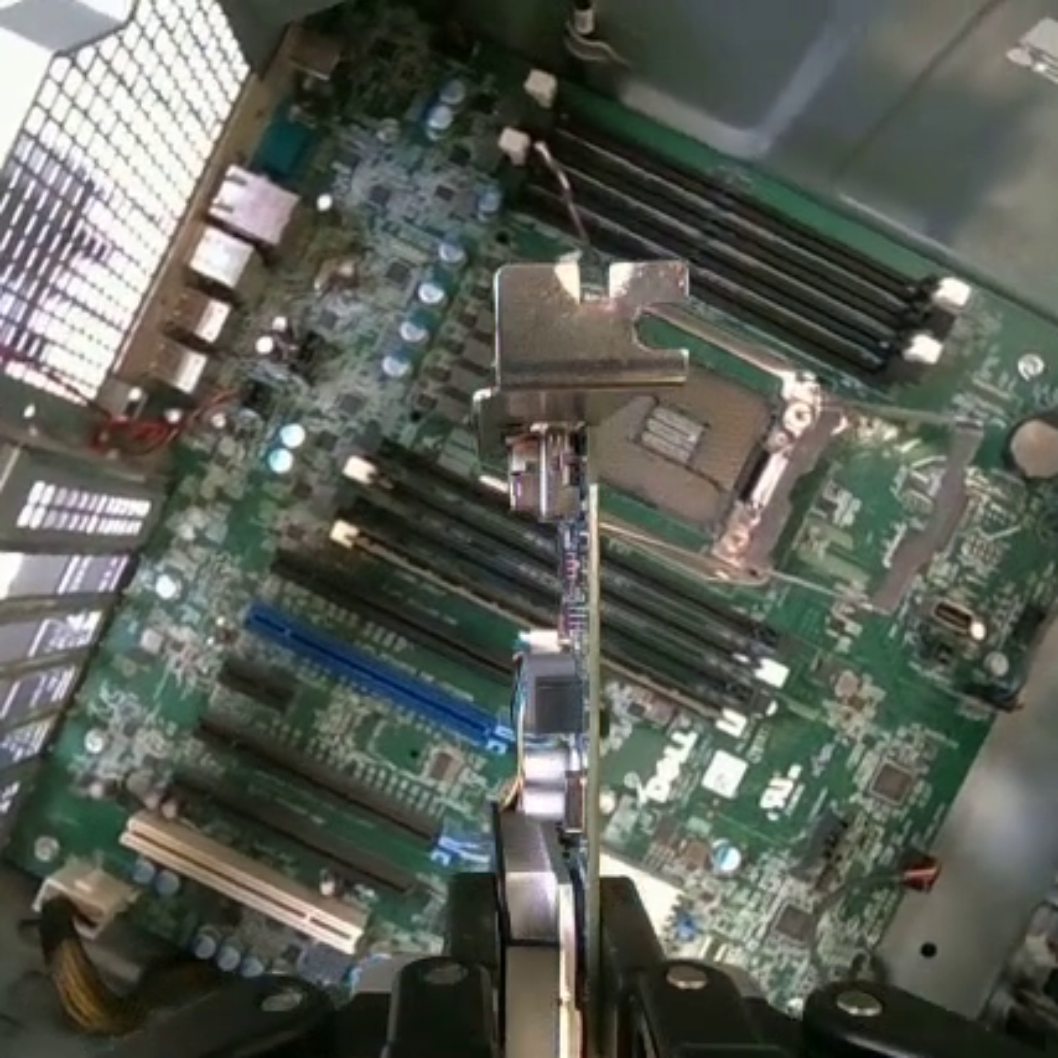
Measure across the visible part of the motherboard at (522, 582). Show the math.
Physical size ≈ 28.8 cm
Endpoints: (187, 429), (962, 783)
Size in pixels = √((962 - 187)² + (783 - 429)²) = 852 px
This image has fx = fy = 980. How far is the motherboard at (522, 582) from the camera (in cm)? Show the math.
Distance from the camera = focal length · physical size / size in pixels = 980 · 28.8 / 852 = 33.1 cm
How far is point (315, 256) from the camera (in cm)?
32.4
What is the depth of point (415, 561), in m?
0.321
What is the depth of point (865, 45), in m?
0.245
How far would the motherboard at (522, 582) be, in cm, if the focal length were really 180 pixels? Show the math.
Distance from the camera = focal length · physical size / size in pixels = 180 · 28.8 / 852 = 6.1 cm
